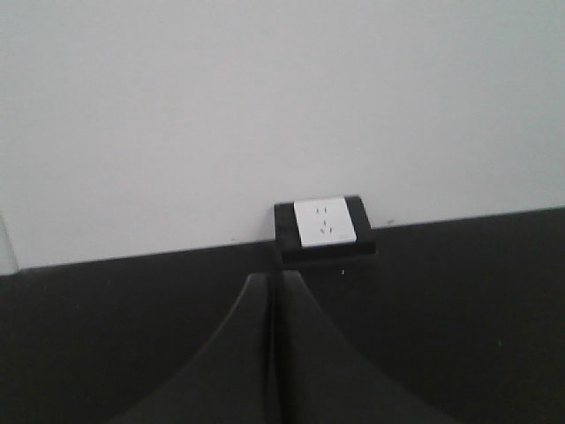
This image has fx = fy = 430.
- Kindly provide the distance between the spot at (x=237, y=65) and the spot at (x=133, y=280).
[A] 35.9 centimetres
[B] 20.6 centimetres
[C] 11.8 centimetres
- A
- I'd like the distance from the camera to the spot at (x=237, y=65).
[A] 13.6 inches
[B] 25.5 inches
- B
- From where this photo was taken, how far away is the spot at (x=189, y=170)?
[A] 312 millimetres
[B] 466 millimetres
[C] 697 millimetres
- C
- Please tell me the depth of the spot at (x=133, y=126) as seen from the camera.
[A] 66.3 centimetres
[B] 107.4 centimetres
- A
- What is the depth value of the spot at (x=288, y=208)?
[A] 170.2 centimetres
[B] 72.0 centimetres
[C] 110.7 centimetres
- B
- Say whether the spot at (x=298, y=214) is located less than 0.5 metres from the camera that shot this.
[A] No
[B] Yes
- A
